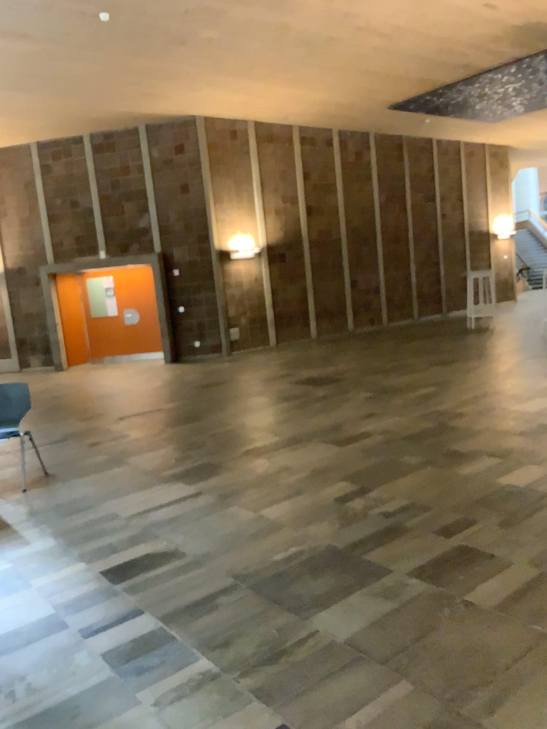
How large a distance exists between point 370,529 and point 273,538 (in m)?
0.55

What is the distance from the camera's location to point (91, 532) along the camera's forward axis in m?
3.81

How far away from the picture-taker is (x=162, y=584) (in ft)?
10.1

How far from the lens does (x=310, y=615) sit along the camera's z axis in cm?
267

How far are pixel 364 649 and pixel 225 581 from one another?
0.88 metres

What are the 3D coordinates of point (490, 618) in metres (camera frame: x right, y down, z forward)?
(0.89, 1.06, 2.53)

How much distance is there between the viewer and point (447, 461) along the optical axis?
14.8ft

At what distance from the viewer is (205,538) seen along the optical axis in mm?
3574

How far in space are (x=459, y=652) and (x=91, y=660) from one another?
146 cm

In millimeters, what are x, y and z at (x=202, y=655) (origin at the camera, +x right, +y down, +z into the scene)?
(-290, 1175, 2453)

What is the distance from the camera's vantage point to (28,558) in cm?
354

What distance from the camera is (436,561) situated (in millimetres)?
3039

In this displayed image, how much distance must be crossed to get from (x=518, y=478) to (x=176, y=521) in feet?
7.36

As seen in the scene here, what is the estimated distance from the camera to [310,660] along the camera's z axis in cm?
236

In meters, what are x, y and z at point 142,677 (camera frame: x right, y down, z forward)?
(-0.51, 1.21, 2.35)

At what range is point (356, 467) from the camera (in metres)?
4.59
